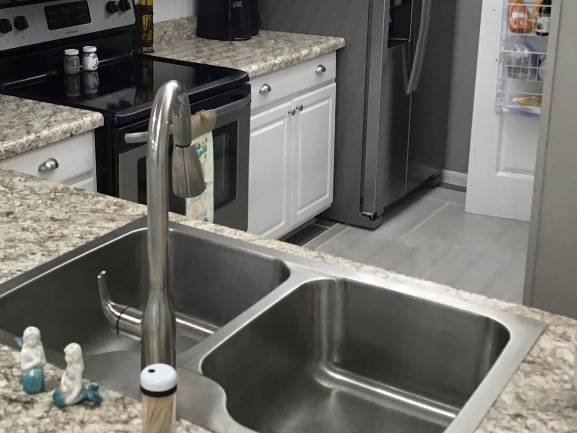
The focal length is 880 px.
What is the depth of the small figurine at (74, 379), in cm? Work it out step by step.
Edges: (75, 343), (75, 405)
Actual span ≈ 8.8 cm
Span in pixels = 405 − 343 = 62 px
Distance from the camera = focal length × actual span ÷ span in pixels = 880 × 8.8 ÷ 62 = 124.9 cm
